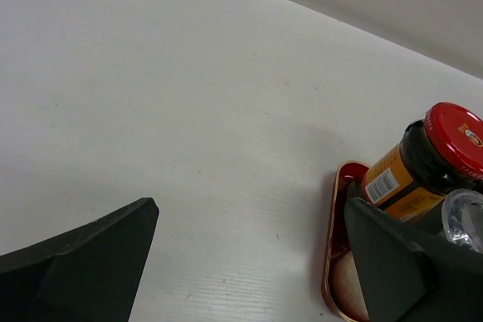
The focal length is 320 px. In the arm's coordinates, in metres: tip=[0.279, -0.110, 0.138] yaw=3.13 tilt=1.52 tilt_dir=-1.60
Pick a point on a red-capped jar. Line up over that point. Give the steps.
Red-capped jar: at (449, 150)
Going straight down, the gripper lands at: (193, 283)
Gap right in the picture ≈ 0.137 m
Gap up in the picture ≈ 0.064 m
Picture right, in the arm's axes = (cos(yaw), sin(yaw)) = (cos(3.13), sin(3.13)) = (-1.000, 0.012)
Picture up, in the arm's axes = (-sin(yaw), cos(yaw)) = (-0.012, -1.000)
Move = gap right × picture right + gap up × picture up = 0.137 × (-1.000, 0.012) + 0.064 × (-0.012, -1.000) = (-0.138, -0.062) m
Goal = tip + move = (0.279, -0.110) + (-0.138, -0.062) = (0.141, -0.172) m
Distance to move = √((-0.138)² + (-0.062)²) = 0.151 m
Lined up to begin with (within 0.02 m)? 0.151 ≥ 0.02, so no
